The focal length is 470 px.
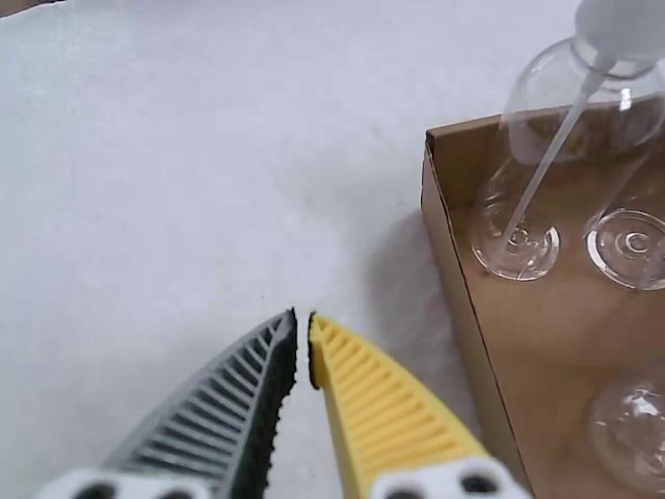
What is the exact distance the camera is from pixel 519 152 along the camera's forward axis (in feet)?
0.475

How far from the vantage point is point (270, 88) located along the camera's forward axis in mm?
231

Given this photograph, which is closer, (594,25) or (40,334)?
(594,25)

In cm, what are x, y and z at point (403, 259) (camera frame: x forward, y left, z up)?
(19.0, -3.3, -0.6)

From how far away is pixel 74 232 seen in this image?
0.206m

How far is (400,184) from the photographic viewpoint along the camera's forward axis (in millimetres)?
204

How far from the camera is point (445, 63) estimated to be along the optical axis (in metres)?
0.229

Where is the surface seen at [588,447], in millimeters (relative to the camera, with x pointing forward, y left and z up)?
(159, -90, -68)

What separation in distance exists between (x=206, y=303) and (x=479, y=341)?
0.106 metres

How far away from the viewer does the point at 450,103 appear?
22.0 centimetres

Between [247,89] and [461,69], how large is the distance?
104mm

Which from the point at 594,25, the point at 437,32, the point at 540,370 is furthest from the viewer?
the point at 437,32

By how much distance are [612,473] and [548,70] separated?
0.131 metres

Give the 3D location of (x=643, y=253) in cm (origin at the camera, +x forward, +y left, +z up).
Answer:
(18.5, -12.5, -0.3)

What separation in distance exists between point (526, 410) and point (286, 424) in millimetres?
84

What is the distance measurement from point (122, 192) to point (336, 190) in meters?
0.096

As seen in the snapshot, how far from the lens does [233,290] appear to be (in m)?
0.190

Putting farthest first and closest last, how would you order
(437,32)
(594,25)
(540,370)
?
1. (437,32)
2. (540,370)
3. (594,25)

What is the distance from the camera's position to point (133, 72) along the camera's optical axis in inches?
9.49

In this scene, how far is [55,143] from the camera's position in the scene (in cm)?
22.6

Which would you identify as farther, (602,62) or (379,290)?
(379,290)

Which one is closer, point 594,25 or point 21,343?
point 594,25

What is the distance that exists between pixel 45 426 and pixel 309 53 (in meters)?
0.199
